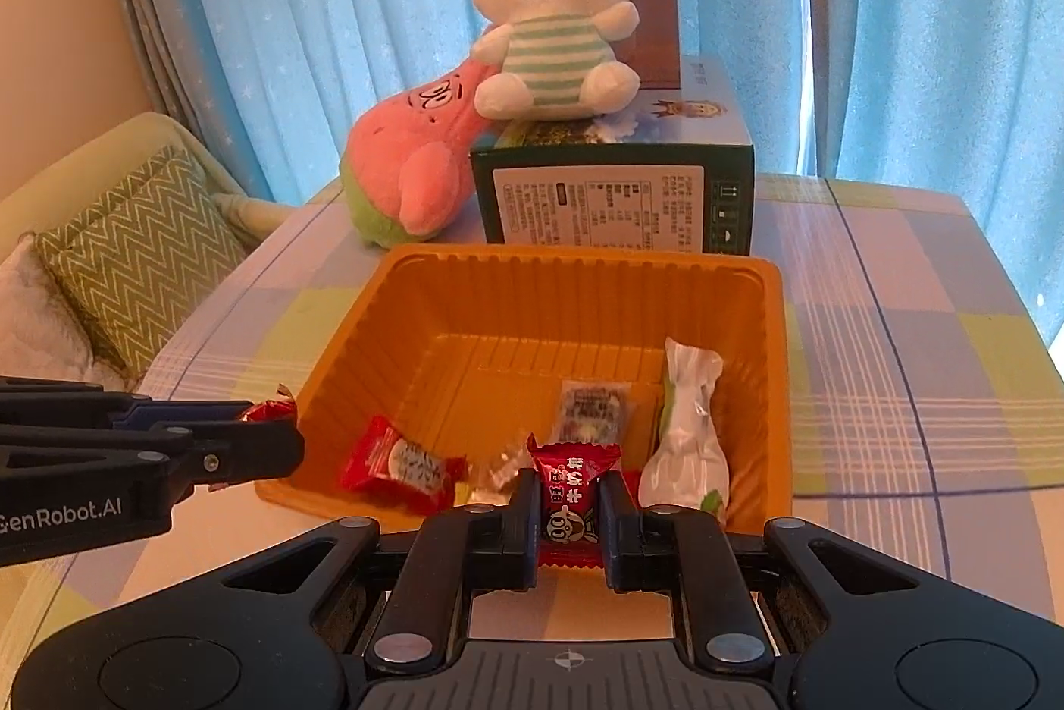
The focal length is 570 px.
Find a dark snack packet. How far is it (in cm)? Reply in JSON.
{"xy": [567, 469], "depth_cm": 13.9}
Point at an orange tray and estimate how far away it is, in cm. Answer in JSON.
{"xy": [458, 342], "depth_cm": 41.6}
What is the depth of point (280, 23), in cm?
88.5
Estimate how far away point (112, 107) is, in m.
1.041
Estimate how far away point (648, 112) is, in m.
0.405
